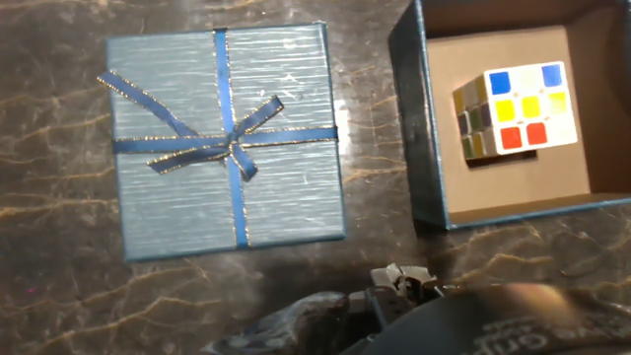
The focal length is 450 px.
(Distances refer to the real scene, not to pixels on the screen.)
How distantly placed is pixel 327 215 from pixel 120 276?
0.158 m

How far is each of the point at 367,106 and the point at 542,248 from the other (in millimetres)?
178

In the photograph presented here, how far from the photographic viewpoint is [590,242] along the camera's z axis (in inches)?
14.06

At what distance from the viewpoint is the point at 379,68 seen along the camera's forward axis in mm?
347

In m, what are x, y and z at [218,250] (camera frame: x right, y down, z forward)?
(-0.070, 0.048, 0.304)

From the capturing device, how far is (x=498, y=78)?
294 millimetres

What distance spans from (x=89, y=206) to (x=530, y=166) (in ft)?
1.102

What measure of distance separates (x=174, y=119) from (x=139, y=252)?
0.092 metres

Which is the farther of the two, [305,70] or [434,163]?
[305,70]

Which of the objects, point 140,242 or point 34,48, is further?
point 34,48

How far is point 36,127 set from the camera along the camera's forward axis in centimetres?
32.3

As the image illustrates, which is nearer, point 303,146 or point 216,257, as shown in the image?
point 303,146

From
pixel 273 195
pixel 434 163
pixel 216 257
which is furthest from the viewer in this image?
pixel 216 257

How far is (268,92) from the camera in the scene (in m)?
0.308

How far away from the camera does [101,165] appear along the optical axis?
32.7 centimetres

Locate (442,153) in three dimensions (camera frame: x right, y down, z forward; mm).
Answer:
(93, -21, 347)

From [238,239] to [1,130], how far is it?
19.0cm

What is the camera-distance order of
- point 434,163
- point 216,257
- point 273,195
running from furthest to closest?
point 216,257
point 273,195
point 434,163

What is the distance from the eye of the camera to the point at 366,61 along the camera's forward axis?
346 mm

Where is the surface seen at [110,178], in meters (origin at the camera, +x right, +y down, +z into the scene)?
(-0.154, -0.001, 0.327)

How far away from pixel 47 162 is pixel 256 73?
0.542 ft

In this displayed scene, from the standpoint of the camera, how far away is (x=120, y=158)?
0.298 m

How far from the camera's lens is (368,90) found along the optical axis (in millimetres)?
346
